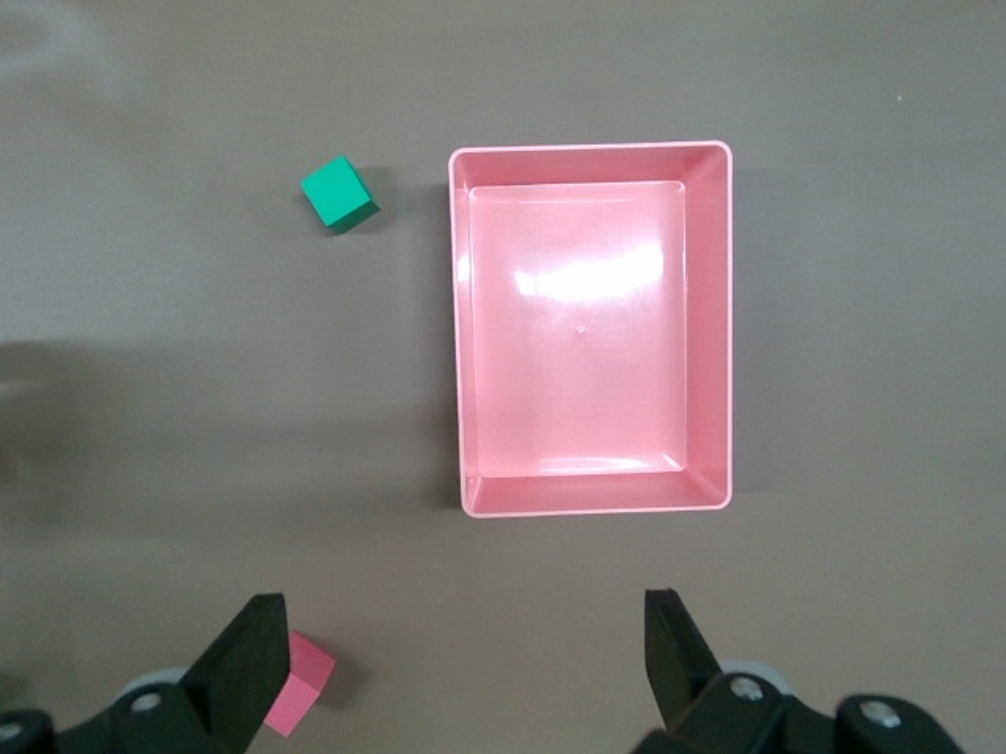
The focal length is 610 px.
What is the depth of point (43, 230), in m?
0.61
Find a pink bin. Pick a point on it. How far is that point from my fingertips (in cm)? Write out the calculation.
Where the fingertips would meet: pixel (466, 600), depth ≈ 16.4 cm
Pink bin: pixel (464, 330), depth ≈ 58.0 cm
Forward = object depth − fingertip depth = 58.0 − 16.4 = 41.6 cm
Right of the fingertips ≈ -3.0 cm
Down from the fingertips ≈ -10.6 cm
Total distance = √(forward² + right² + down²) = √(41.6² + (-3.0)² + (-10.6)²) = 43.0 cm
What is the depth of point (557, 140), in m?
0.60
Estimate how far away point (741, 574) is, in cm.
64.9
